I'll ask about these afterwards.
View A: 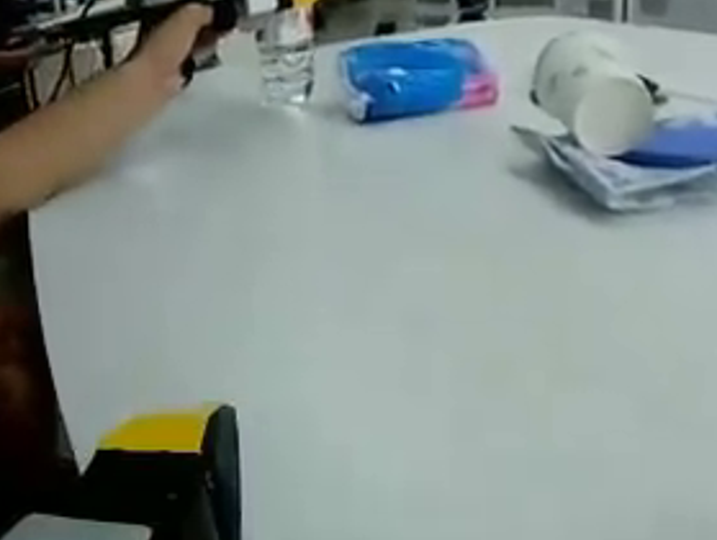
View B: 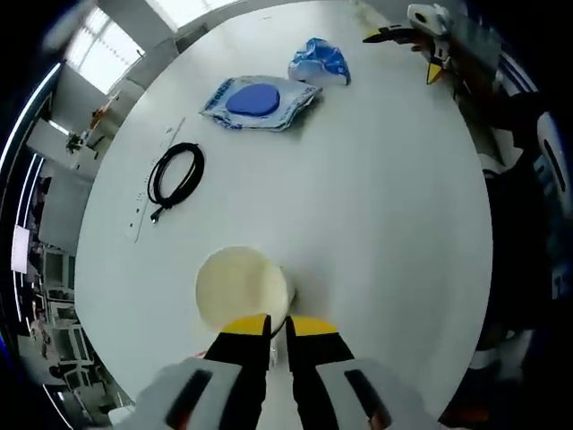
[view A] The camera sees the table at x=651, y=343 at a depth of 18.4 cm.
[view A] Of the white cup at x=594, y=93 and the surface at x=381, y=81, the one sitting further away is the surface at x=381, y=81.
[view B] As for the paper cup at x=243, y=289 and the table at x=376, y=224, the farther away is the table.
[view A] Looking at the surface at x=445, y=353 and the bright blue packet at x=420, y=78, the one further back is the bright blue packet at x=420, y=78.
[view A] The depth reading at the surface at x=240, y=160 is 42.1 cm.
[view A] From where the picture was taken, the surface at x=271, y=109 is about 55.0 cm away.
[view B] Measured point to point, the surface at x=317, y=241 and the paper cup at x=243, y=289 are 10.6 cm apart.
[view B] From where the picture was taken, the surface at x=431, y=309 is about 14.4 cm away.
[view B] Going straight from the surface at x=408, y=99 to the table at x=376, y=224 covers 23.5 cm.
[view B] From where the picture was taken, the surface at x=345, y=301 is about 17.6 cm away.
